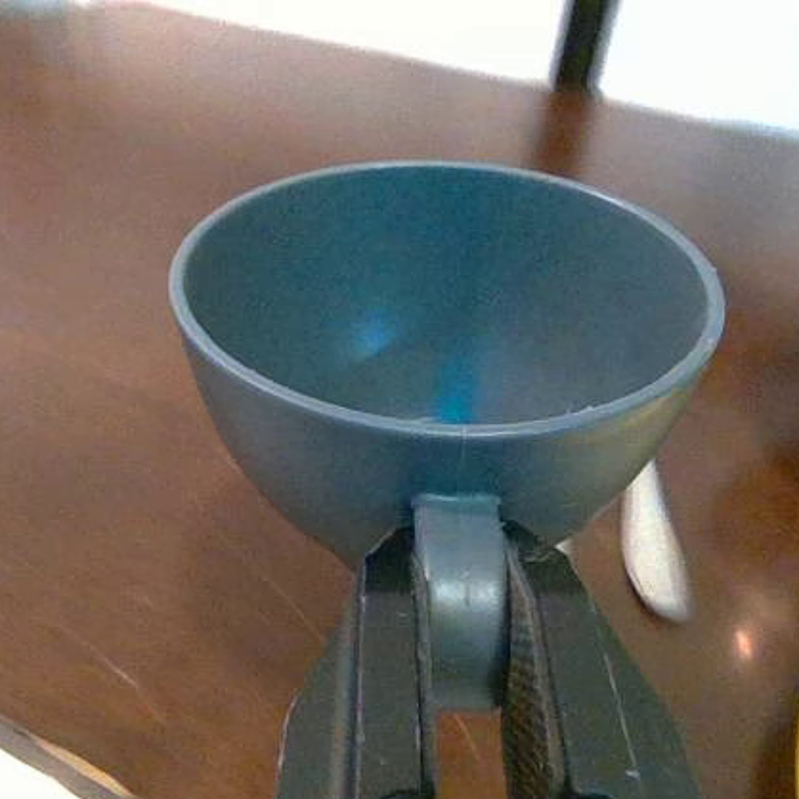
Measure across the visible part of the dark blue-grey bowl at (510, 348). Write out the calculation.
Actual size ≈ 7.9 cm
Edges: (195, 376), (720, 330)
Size in the image = √((720 − 195)² + (376 − 330)²) = 527 px
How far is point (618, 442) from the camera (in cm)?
10.8
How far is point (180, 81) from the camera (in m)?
0.596
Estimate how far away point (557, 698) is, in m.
0.073
